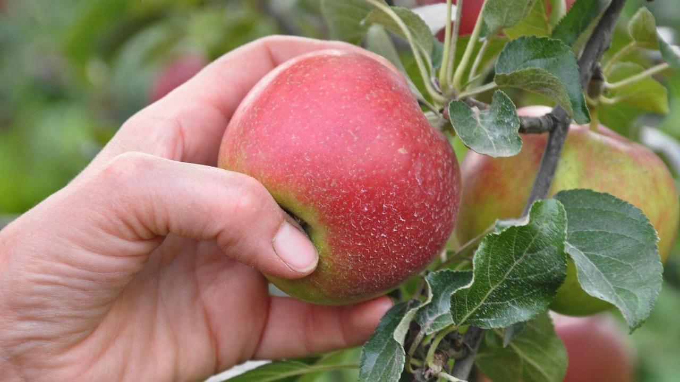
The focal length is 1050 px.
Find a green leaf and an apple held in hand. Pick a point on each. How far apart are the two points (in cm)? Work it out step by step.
Green leaf: pixel (612, 252), depth ≈ 32.8 cm
Apple held in hand: pixel (347, 171), depth ≈ 32.4 cm
Offset in the image plane ≈ 8.7 cm
Depth offset = 32.8 - 32.4 = 0.4 cm
Total distance = sqrt(offset in the image plane^2 + depth offset^2) = sqrt(8.7^2 + 0.4^2) = 8.7 cm
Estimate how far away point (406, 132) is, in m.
0.332
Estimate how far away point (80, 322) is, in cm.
35.9
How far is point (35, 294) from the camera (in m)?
0.343
